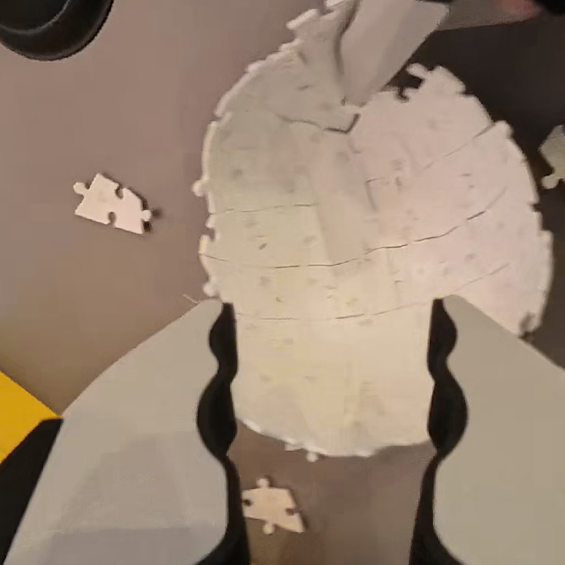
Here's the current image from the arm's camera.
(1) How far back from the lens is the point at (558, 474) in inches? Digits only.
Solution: 3.0
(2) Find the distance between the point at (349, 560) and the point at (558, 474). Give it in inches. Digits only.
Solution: 10.4
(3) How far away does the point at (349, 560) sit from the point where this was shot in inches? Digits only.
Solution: 12.0
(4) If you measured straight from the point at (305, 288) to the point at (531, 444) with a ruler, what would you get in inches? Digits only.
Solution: 6.2
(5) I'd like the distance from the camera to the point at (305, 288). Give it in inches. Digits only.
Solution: 9.3
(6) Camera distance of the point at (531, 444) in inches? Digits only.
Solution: 3.2
